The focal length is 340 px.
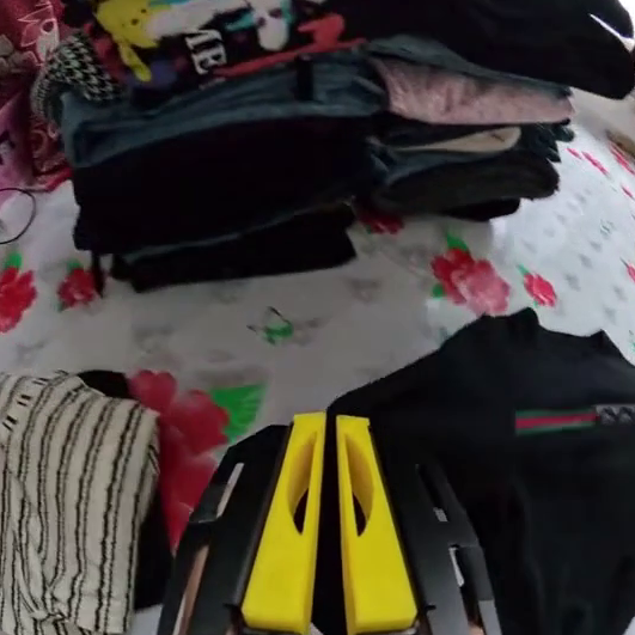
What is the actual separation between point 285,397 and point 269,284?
0.461ft

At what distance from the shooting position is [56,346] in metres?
0.326

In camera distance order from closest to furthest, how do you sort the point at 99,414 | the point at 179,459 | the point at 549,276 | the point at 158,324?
1. the point at 99,414
2. the point at 179,459
3. the point at 158,324
4. the point at 549,276

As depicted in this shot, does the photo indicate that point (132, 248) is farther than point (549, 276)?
No

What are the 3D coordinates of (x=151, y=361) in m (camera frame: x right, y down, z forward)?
(-0.176, 0.038, 0.330)

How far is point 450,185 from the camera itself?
1.475 ft

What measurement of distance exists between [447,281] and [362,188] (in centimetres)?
17.3

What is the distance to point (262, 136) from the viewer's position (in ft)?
0.927

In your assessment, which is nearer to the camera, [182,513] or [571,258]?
[182,513]

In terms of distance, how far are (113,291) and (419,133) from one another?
38.7cm

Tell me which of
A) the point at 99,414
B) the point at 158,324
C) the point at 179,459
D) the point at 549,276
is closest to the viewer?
the point at 99,414

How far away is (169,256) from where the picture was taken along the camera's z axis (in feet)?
1.189

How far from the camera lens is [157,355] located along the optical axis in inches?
13.16

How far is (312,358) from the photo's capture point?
1.171 ft

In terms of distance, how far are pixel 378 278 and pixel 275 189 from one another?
0.562ft

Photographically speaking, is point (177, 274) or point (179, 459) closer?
point (179, 459)

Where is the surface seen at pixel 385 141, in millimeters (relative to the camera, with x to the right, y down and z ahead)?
(71, -197, 351)

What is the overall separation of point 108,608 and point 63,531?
0.071 meters

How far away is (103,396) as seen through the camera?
10.06 inches

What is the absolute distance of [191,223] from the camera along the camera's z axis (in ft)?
1.064

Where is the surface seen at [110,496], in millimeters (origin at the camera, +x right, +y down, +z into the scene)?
(-162, 125, 202)

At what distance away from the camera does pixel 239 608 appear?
4.8 centimetres

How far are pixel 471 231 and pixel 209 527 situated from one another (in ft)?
1.842
